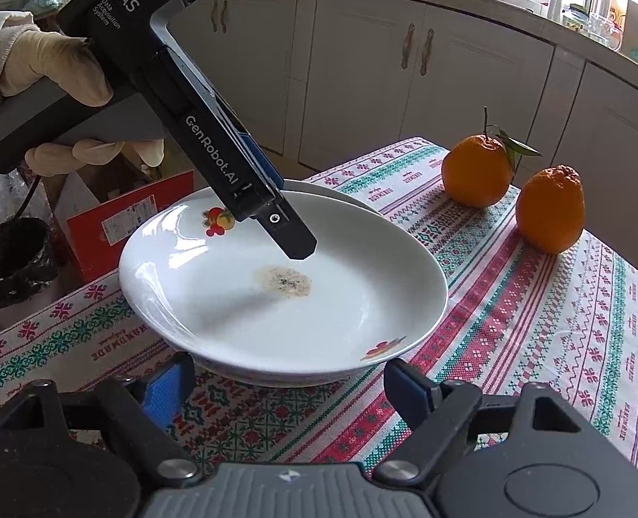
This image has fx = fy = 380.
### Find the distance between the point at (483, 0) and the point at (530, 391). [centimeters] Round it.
102 cm

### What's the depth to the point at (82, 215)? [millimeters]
627 mm

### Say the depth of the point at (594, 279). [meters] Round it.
0.34 m

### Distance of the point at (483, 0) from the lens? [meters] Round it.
0.73 m

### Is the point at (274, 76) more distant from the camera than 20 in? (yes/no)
yes

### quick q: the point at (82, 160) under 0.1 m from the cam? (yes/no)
no

